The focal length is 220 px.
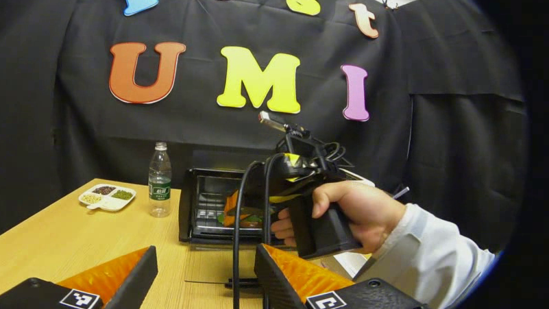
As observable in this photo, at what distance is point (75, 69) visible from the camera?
500 millimetres

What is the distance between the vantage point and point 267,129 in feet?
2.711

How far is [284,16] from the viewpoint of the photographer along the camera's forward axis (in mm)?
804

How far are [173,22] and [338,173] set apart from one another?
2.831 feet

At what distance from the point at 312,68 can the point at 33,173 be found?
1.203 m

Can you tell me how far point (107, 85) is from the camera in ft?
1.919

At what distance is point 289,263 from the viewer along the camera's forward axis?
0.400 feet

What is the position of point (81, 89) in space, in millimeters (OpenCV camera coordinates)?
(-683, -286, 533)

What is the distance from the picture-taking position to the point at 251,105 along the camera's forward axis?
2.625 ft

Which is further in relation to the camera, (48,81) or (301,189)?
(48,81)

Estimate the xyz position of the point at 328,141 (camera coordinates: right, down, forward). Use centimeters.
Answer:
(23.0, -6.0, 90.1)

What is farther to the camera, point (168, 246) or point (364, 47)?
point (364, 47)

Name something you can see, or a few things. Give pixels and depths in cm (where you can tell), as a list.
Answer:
- small divided dish [108, 197]: 44.7 cm
- water bottle [160, 179]
- electric oven [204, 205]
- wooden worktop [64, 240]: 24.2 cm

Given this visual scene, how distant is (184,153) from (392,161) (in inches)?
36.47

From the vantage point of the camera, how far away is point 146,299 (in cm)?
21.2

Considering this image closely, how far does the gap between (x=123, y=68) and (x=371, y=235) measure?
88.4 cm

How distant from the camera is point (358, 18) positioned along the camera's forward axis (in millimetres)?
896

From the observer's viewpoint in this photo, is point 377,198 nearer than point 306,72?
Yes
